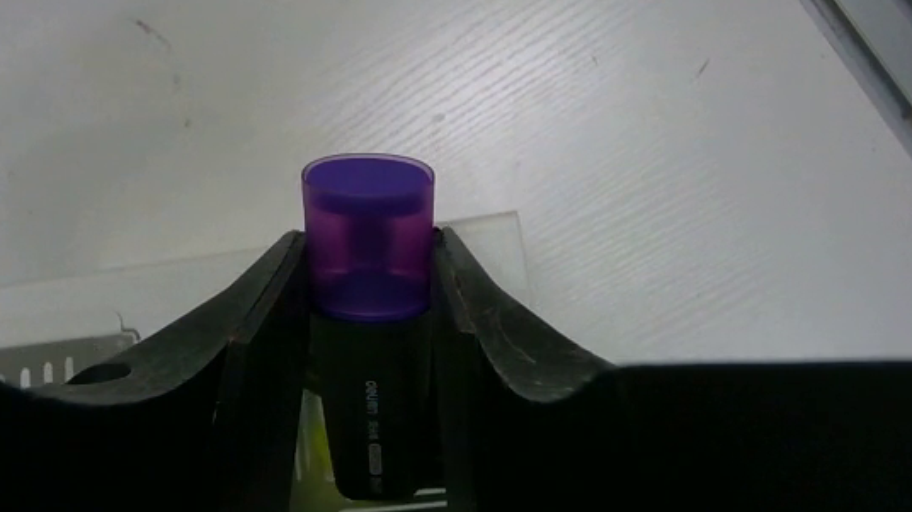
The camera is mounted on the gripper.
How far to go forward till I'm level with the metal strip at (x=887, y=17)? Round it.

The approach depth from the fingertips to the metal strip at (x=887, y=17) is about 15cm.

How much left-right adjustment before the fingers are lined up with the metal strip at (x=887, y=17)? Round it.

Taken left-right from the claw, the metal strip at (x=887, y=17) is located 22cm to the right.

